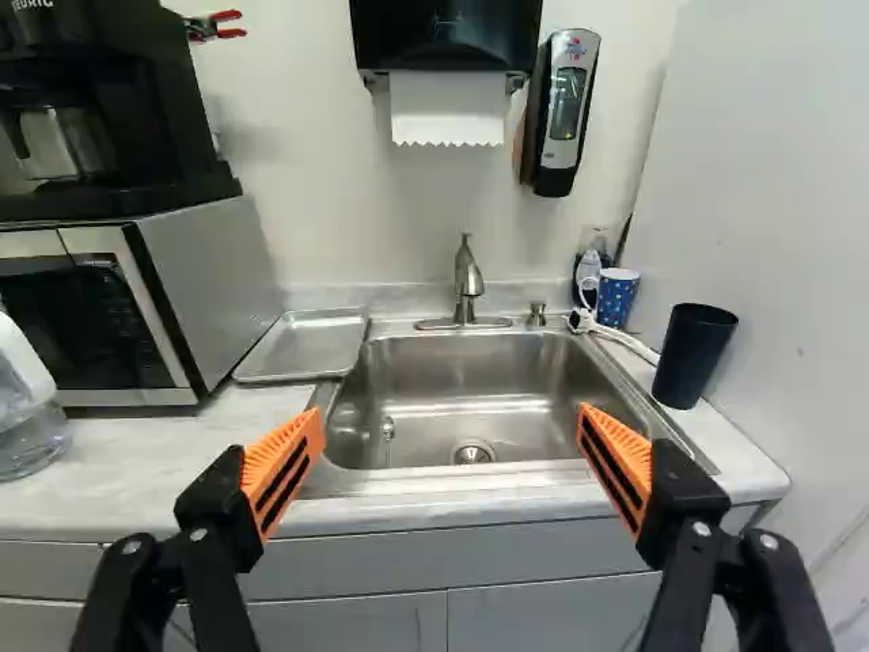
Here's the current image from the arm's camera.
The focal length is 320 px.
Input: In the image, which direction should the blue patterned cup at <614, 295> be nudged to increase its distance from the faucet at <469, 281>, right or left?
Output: right
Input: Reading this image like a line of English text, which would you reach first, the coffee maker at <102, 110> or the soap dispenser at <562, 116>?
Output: the coffee maker
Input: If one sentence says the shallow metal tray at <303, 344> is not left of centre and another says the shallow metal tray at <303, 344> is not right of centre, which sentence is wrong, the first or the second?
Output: the first
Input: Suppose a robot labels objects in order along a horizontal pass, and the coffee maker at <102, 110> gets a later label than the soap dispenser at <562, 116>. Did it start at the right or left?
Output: right
